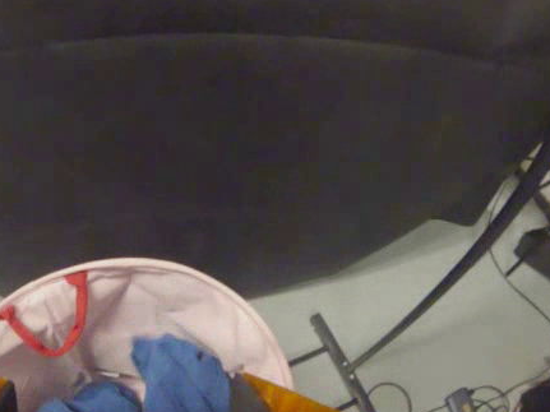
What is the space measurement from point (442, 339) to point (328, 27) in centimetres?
88.1

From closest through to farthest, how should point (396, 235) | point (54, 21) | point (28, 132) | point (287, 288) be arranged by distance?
point (54, 21) → point (28, 132) → point (396, 235) → point (287, 288)

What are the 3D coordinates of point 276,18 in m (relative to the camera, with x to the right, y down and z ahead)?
(0.020, -0.243, 0.434)

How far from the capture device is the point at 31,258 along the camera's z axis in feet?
2.176

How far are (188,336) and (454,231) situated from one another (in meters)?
0.938

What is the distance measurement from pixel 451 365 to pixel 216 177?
0.820 m

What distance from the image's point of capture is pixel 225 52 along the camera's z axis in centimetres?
45.3

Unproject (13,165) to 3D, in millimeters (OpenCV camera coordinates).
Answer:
(-365, -72, 491)

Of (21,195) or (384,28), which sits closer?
(384,28)

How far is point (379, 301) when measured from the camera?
1015mm

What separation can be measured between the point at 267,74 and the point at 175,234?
1.175 feet

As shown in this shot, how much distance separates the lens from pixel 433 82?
53.9 cm

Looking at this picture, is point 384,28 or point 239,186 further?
point 239,186

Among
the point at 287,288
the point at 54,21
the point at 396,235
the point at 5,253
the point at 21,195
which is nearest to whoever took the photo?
the point at 54,21

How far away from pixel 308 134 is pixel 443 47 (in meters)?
0.253

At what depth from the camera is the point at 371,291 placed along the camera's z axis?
1031 mm

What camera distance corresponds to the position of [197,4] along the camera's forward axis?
0.401 metres

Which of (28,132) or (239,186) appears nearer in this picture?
(28,132)

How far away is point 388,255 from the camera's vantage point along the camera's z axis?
1097 millimetres

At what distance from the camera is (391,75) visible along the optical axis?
1.708ft

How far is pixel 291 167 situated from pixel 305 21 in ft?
0.836

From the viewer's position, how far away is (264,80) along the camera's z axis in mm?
494

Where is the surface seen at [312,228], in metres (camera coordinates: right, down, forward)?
(0.071, 0.047, 0.765)
